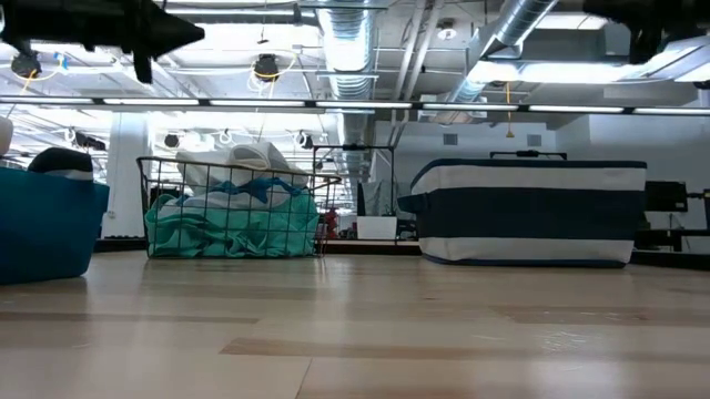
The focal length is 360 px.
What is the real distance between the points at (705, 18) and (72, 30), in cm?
74.9
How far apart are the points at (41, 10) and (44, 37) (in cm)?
3.3
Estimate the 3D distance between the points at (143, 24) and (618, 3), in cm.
59.7
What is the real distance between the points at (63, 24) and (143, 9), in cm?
9.2
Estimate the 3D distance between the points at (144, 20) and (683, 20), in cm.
66.0
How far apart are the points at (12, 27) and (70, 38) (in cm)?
5.3
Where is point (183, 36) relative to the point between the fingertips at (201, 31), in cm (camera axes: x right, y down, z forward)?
-1.7, 1.5, -1.8
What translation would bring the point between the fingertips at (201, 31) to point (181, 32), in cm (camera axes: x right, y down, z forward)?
-1.7, 1.3, -2.5
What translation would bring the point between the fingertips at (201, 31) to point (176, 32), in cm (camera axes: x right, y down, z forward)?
-2.1, 1.5, -3.0
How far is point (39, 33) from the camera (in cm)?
44.0
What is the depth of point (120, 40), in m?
0.474
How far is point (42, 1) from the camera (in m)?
0.426
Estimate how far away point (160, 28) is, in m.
0.479
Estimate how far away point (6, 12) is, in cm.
42.0
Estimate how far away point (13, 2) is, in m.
0.415
